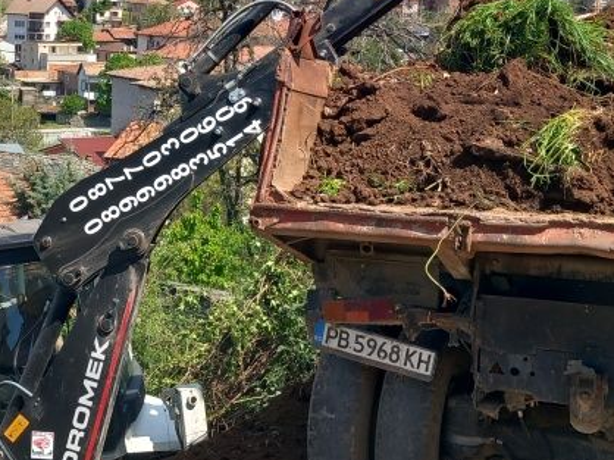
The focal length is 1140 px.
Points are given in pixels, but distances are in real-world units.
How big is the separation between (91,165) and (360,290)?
28.2m

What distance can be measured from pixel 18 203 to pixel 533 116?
62.9 ft

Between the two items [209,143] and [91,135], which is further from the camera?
[91,135]

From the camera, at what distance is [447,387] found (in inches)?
215

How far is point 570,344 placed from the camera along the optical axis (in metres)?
4.78

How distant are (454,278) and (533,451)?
0.86 meters

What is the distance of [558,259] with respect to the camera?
4681 millimetres

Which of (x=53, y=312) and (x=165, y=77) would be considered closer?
(x=53, y=312)

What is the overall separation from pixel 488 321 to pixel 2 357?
261 centimetres

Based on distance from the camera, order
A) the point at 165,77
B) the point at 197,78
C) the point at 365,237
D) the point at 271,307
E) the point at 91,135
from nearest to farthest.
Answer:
the point at 365,237 → the point at 197,78 → the point at 271,307 → the point at 165,77 → the point at 91,135

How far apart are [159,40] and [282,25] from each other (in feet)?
10.5

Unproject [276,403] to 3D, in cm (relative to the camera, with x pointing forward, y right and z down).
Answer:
(727, -20, 106)

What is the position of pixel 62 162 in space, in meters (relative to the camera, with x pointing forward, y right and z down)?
(27.83, -6.04, -1.64)

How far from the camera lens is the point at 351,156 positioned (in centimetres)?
535

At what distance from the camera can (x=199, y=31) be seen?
14.5 m

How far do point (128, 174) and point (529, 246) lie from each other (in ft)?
6.16

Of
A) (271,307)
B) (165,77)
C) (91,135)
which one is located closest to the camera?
(271,307)

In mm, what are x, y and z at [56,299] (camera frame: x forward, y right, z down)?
(5398, -1189, 333)

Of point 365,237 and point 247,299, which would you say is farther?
point 247,299

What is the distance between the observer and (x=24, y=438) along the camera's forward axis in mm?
5340

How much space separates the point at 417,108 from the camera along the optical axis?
549 cm

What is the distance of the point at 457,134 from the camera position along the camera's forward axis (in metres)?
5.23

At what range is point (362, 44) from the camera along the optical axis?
13462 mm
